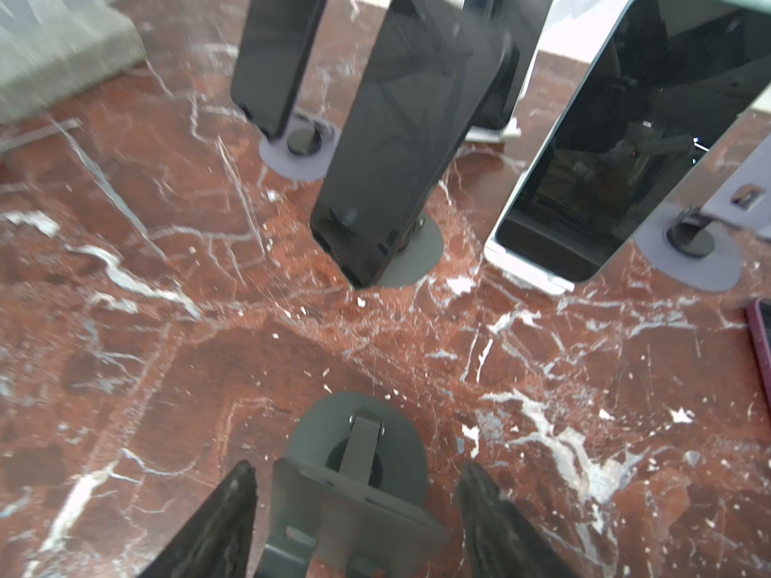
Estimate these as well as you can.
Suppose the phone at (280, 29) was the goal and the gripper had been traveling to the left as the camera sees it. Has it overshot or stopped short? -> Stopped short
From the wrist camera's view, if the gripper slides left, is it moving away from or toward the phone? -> Toward
